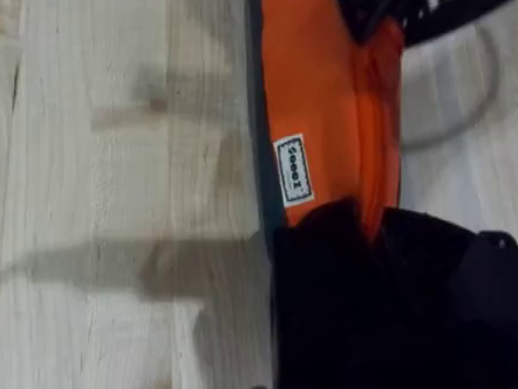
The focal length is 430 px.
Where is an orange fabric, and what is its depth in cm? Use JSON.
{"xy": [331, 79], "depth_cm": 19.6}
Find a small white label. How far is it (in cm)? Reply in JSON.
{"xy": [288, 147], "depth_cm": 22.5}
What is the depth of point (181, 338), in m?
0.24
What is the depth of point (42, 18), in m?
0.27
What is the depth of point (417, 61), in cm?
31.3
